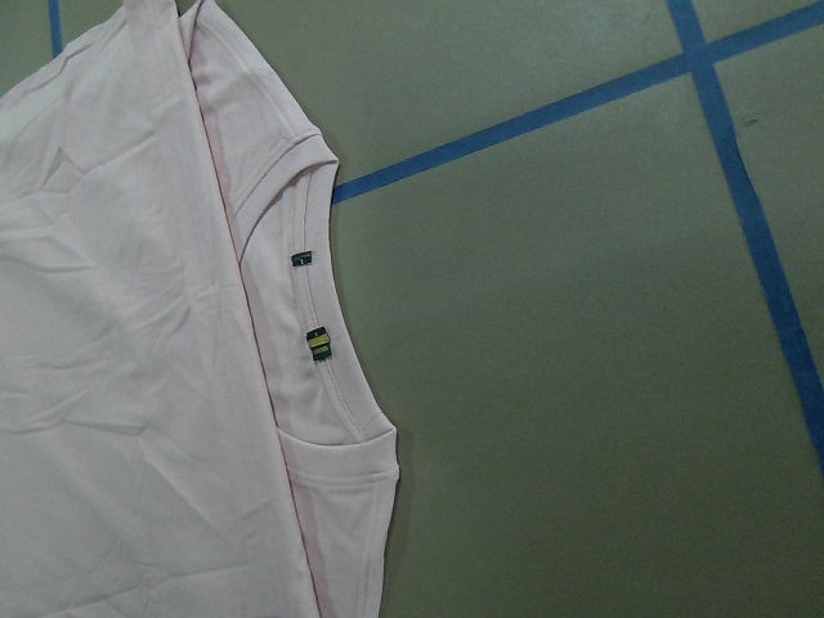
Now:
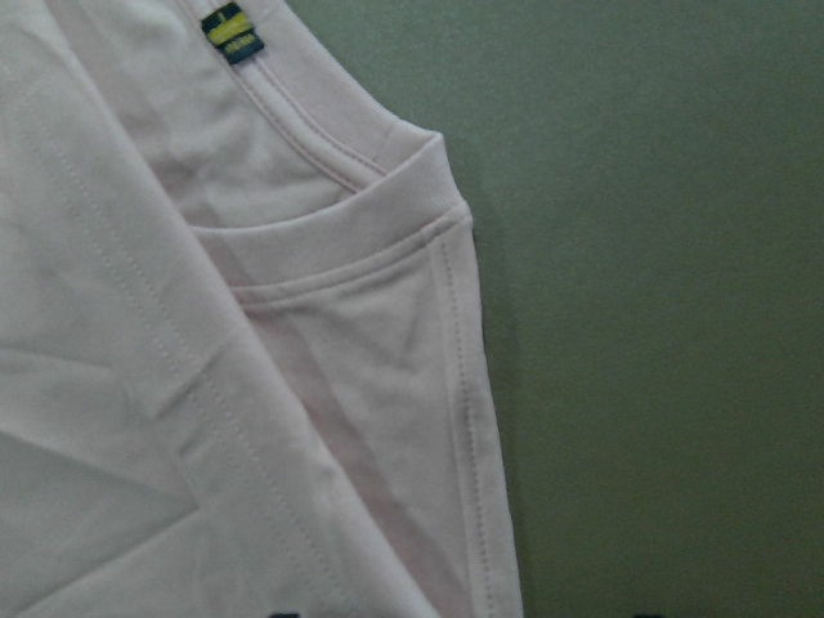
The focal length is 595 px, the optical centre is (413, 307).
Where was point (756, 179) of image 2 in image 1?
[543, 511]
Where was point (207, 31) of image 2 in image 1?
[308, 339]
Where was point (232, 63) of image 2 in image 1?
[315, 359]
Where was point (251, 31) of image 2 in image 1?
[328, 344]
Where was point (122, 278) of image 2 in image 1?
[244, 444]
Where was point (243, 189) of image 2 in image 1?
[304, 421]
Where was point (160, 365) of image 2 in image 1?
[249, 491]
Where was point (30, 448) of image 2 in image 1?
[190, 507]
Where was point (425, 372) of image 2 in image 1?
[357, 544]
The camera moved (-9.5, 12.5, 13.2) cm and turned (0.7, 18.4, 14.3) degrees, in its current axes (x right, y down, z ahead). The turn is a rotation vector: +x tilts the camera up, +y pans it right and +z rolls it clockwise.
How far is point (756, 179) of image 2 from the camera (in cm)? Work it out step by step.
In image 1: (543, 511)
Lens distortion: small
With the camera's turn undone = (543, 511) rotated by (-0.7, -18.4, -14.3) degrees = (398, 499)
Parallax in x = 398 - 756 = -358 px
Pixels from centre = 398 - 413 = -15 px
Depth = (focal length * move right - pixels from centre * move ahead) / parallax = (595 * (-9.5) - (-15) * 13.2) / (-358) = (-5652.5 - (-198)) / (-358) = -5454.5 / (-358) = 15.2 cm
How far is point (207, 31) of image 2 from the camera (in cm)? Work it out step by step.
In image 1: (308, 339)
Lens distortion: small
With the camera's turn undone = (308, 339) rotated by (-0.7, -18.4, -14.3) degrees = (107, 404)
Parallax in y = 404 - 31 = 373 px
Pixels from centre = 404 - 307 = 97 px
Depth = (focal length * move down - pixels from centre * move ahead) / parallax = (595 * 12.5 - 97 * 13.2) / 373 = (7437.5 - 1280.4) / 373 = 6157.1 / 373 = 16.5 cm
